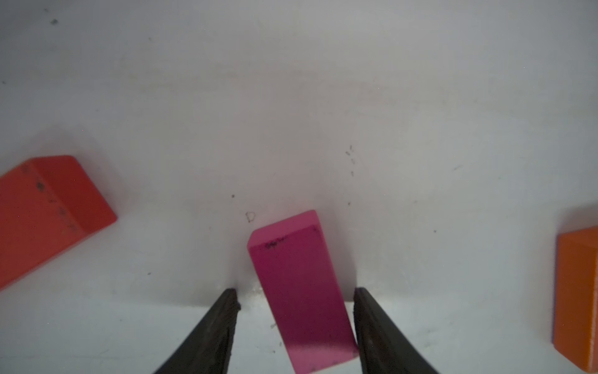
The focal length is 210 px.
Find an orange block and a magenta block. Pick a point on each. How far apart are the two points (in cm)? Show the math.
Orange block: pixel (54, 209), depth ≈ 7.2 cm
Magenta block: pixel (287, 248), depth ≈ 7.7 cm
Difference in the image plane ≈ 8.1 cm
Depth difference = 7.7 - 7.2 = 0.5 cm
Distance = √(difference in the image plane² + depth difference²) = √(8.1² + 0.5²) = 8.1 cm
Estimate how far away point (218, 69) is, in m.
0.077
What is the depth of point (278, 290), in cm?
8.0
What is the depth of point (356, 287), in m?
0.098
